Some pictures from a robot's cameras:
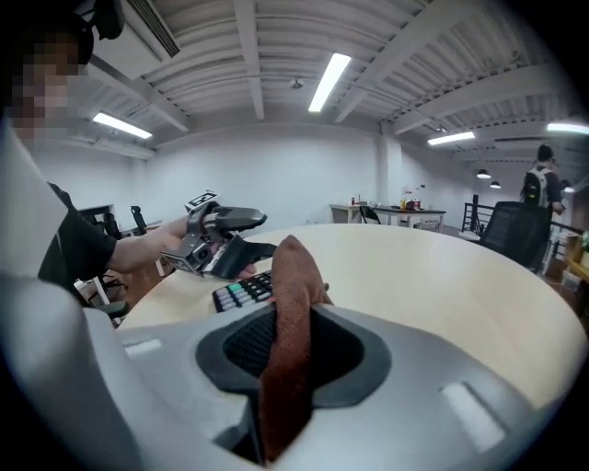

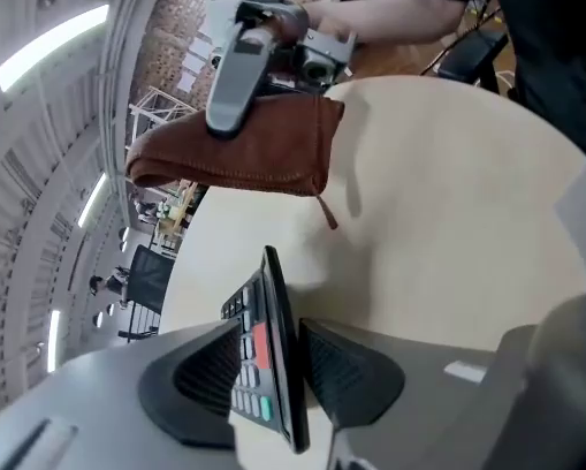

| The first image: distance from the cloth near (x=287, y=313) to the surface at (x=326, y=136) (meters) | 3.81 |
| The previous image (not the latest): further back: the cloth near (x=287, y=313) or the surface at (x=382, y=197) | surface at (x=382, y=197) |
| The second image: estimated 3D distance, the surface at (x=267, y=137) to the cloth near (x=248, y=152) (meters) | 0.02 |
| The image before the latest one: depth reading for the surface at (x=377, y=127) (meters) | 2.89 |
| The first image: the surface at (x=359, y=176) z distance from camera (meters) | 3.22 |
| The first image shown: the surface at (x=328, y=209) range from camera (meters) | 3.37 |
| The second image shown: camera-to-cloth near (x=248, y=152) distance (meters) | 0.11 |
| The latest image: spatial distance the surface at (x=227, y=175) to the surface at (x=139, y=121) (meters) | 3.43 |
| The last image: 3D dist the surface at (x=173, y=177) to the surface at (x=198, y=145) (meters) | 0.03 |
